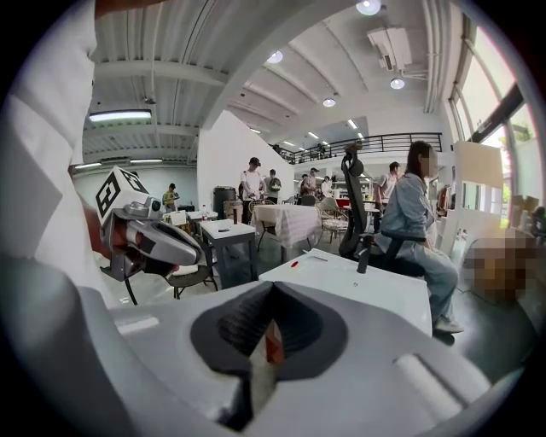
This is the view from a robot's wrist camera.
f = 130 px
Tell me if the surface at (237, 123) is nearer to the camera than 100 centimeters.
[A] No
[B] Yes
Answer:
A
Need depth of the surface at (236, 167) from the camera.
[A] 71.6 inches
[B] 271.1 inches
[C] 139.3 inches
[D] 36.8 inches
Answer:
C
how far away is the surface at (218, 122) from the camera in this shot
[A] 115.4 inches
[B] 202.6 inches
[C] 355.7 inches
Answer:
A
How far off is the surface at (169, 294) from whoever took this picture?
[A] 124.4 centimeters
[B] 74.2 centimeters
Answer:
A
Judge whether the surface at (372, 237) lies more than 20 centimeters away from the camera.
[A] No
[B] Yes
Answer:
B
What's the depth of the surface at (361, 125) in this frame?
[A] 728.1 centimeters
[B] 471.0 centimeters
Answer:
B
